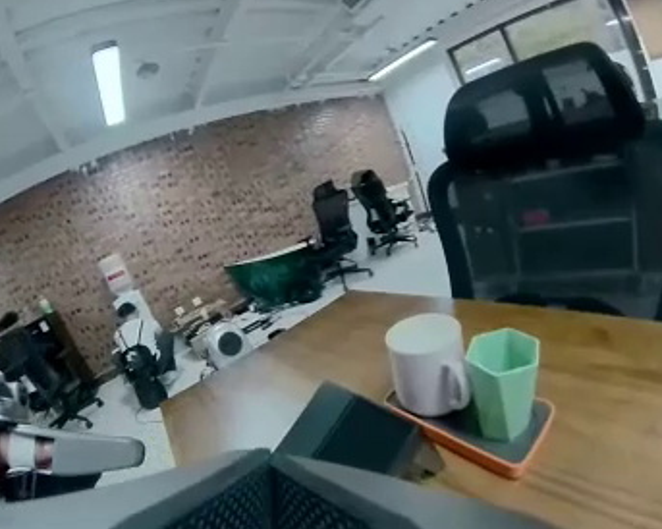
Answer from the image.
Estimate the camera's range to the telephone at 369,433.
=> I'd estimate 0.211 m.
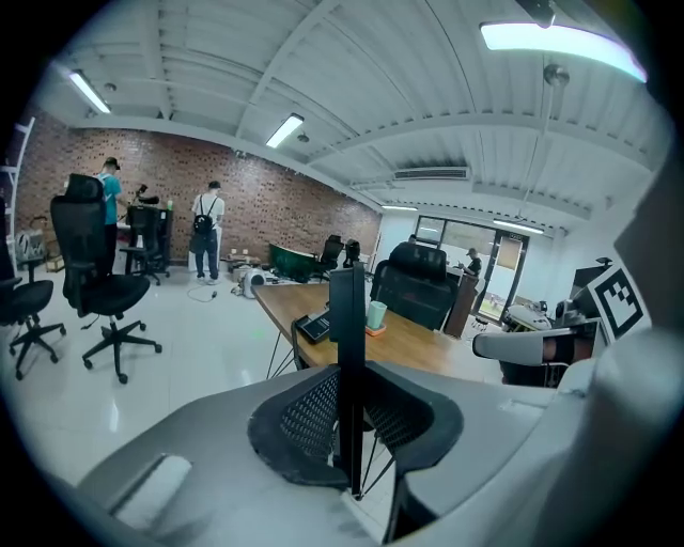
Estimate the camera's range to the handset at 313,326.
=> I'd estimate 0.472 m.
